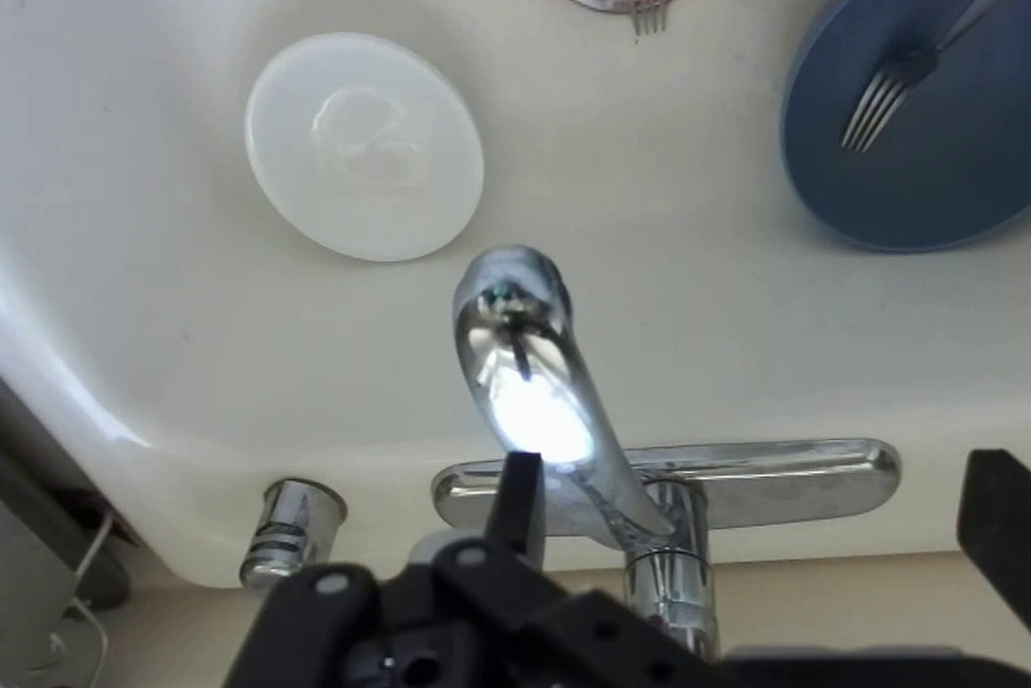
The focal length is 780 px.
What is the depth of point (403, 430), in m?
0.414
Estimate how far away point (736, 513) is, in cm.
43.4
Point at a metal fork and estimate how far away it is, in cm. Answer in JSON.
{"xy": [885, 102], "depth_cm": 43.2}
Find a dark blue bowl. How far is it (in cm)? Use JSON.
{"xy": [942, 181], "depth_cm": 45.4}
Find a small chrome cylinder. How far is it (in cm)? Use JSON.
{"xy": [294, 531], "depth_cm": 40.9}
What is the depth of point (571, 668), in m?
0.086
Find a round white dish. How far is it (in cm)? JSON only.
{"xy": [366, 148], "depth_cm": 46.2}
